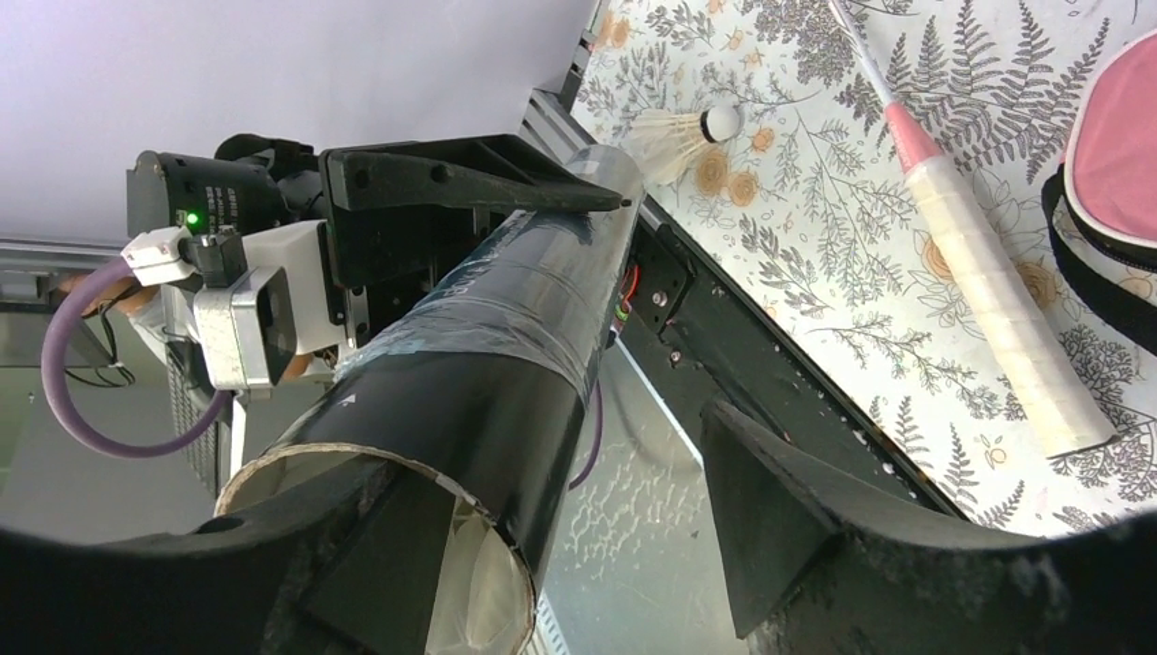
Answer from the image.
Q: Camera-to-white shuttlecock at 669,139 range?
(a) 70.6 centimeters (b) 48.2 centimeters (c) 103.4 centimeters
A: (b)
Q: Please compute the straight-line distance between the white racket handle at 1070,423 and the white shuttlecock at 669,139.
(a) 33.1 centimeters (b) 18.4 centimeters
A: (a)
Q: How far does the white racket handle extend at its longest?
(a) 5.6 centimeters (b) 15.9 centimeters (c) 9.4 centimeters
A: (b)
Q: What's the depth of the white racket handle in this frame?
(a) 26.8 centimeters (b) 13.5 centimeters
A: (a)
